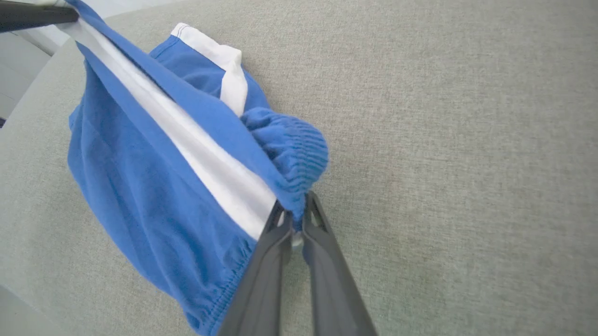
Pick the nearer of the spot at (266, 262) and the spot at (429, 232).

The spot at (266, 262), it seems.

Pick the nearer of the spot at (305, 315) and the spot at (136, 290).

The spot at (305, 315), it seems.

Pick the nearer of the spot at (142, 67) and the spot at (348, 13).

The spot at (142, 67), it seems.

